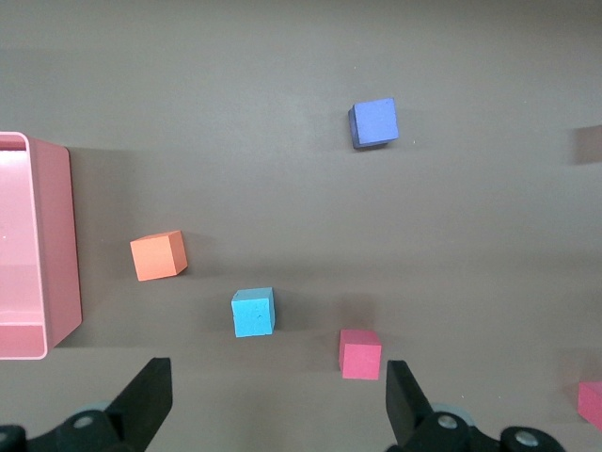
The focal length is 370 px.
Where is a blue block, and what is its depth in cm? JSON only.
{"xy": [372, 120], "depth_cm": 53.3}
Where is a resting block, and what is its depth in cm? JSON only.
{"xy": [586, 395], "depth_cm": 64.4}
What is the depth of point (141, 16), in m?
0.560
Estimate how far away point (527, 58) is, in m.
0.578
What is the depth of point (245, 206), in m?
0.603
